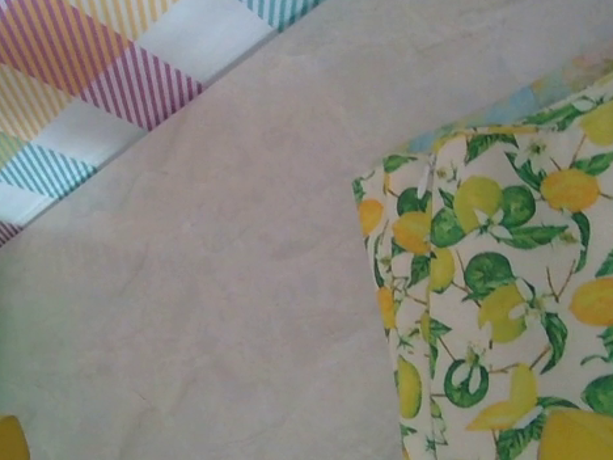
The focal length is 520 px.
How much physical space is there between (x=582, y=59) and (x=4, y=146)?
1.638ft

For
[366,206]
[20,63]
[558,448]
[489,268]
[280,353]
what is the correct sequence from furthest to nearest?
[20,63] > [280,353] > [366,206] > [489,268] > [558,448]

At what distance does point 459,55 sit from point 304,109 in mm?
118

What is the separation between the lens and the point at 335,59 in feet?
1.260

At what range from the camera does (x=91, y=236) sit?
536mm

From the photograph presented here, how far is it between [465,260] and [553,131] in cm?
7.7

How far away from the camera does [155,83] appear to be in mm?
461

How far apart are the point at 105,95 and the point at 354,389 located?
0.342 meters

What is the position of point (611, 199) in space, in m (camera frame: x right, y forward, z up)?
(0.128, 0.225, 0.013)

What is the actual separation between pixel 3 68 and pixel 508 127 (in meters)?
0.393

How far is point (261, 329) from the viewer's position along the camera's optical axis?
1.210ft

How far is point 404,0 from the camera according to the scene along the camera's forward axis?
359 mm

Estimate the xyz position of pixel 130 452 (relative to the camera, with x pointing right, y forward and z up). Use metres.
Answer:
(-0.151, 0.424, -0.191)

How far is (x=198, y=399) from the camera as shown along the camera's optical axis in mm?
390

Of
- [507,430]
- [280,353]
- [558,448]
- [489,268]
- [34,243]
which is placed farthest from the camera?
[34,243]

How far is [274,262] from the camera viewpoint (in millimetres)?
376

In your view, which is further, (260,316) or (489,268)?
(260,316)

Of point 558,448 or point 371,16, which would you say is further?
point 371,16

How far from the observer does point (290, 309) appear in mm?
357

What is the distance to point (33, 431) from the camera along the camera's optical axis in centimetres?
52.4

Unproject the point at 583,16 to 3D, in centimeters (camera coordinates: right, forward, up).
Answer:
(14.7, 28.6, 11.4)

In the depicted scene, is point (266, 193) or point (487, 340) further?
point (266, 193)

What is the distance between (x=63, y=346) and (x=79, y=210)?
15.1 cm
